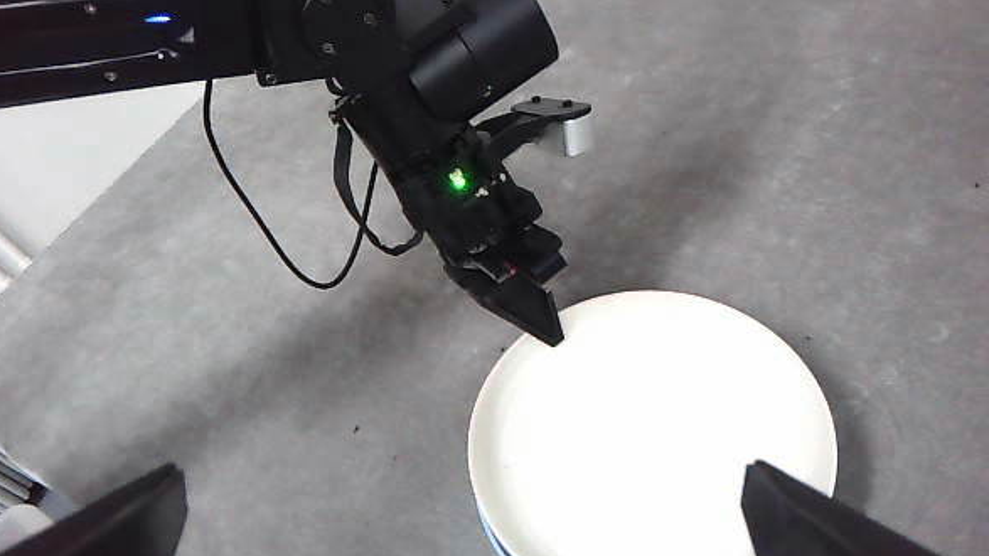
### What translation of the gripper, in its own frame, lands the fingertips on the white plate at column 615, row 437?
right: 96 millimeters, down: 179 millimeters, forward: 310 millimeters

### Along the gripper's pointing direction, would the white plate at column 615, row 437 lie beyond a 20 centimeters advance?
yes

